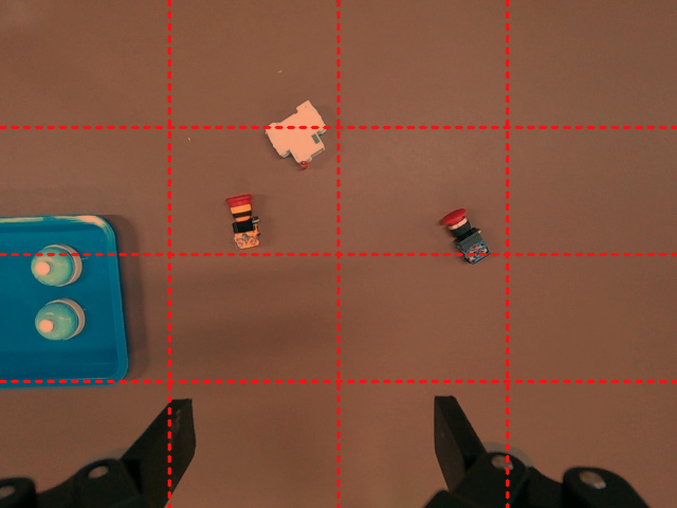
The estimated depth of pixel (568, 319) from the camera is 634 millimeters.
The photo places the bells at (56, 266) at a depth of 600 millimeters.
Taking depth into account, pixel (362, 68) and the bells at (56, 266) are 536 millimeters apart.
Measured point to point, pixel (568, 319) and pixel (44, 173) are 838 millimeters apart.
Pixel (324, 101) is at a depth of 600 millimeters.
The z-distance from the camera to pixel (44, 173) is 619 millimeters.
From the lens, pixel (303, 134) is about 575 millimeters away.
